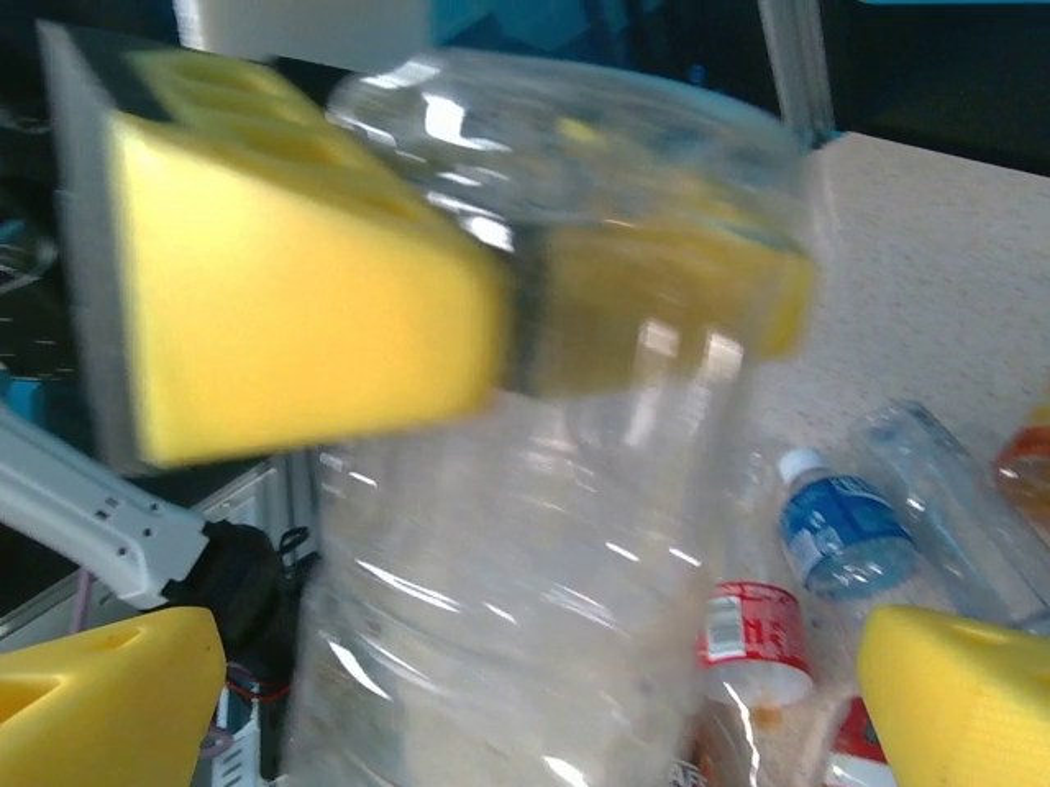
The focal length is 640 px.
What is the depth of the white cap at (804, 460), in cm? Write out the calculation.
True size ≈ 2.8 cm
Endpoints: (779, 473), (819, 453)
Size in pixels = √((819 - 779)² + (473 - 453)²) = 45 px
Distance = focal length · true size / size in pixels = 640 · 2.8 / 45 = 39.8 cm
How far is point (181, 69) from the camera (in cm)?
7.8
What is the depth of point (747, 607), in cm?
34.7
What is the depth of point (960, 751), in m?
0.073
